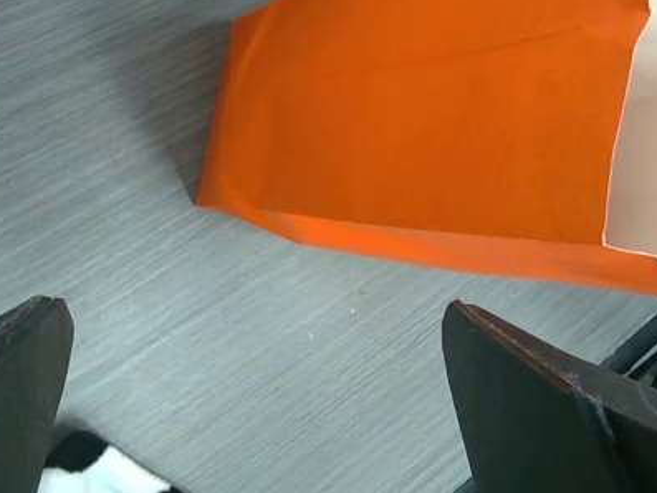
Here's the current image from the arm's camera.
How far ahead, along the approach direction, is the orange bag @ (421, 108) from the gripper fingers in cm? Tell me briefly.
Roughly 7.8 cm.
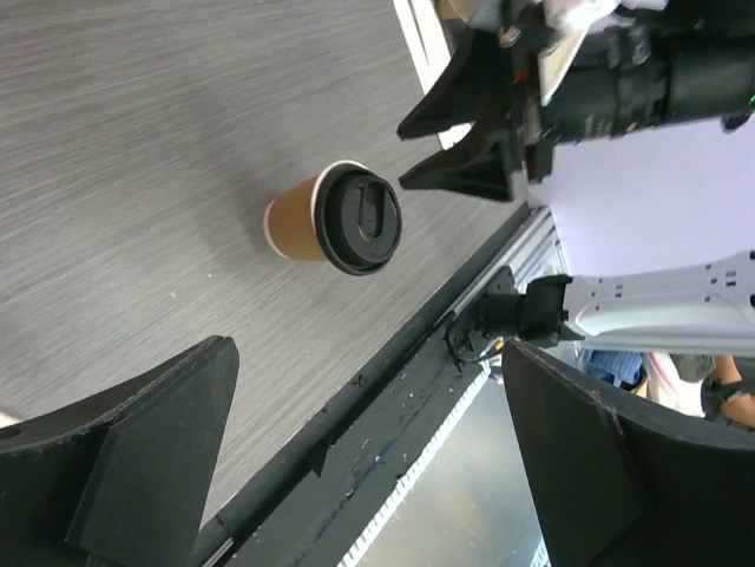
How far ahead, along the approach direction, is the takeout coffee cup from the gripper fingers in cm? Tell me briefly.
Roughly 18.2 cm.
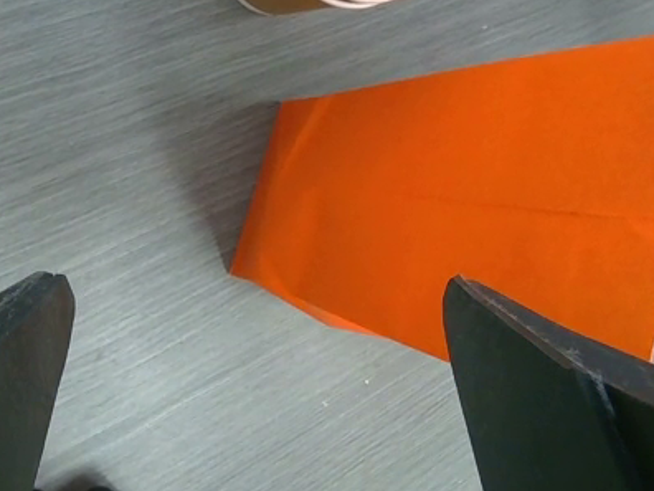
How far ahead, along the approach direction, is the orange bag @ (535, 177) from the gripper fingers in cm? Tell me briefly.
Roughly 5.8 cm.
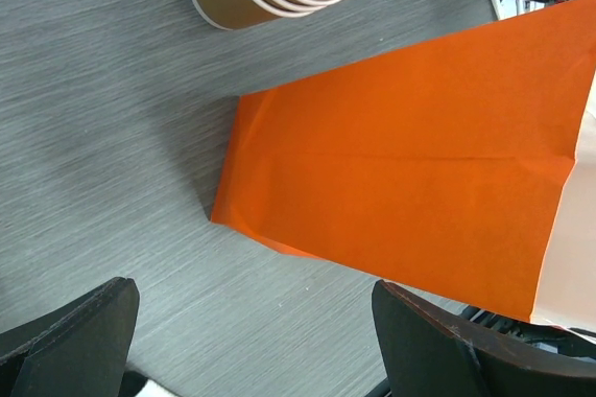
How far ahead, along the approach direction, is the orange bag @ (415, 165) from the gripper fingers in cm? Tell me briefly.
Roughly 5.5 cm.
